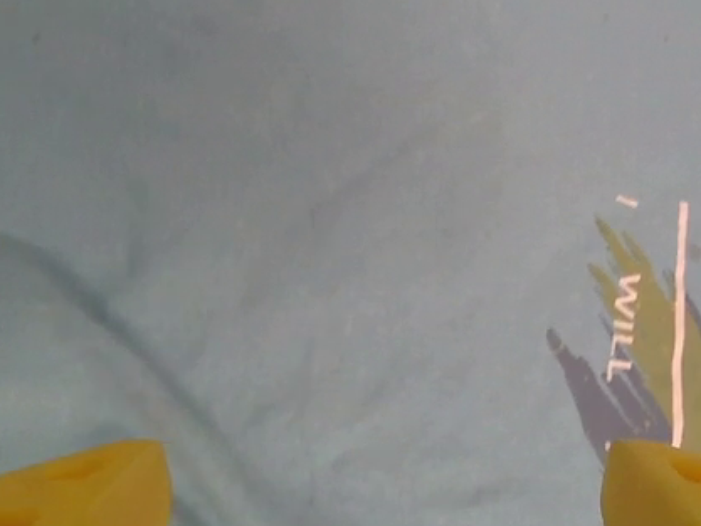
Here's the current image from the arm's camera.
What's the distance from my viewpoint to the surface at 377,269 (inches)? 7.9 inches
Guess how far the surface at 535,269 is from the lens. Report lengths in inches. 9.0 inches
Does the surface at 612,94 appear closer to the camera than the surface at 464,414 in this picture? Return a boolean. False
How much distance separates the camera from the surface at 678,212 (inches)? 10.3 inches
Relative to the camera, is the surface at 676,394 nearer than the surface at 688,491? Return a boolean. False
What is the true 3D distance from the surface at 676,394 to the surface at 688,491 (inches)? 7.9 inches
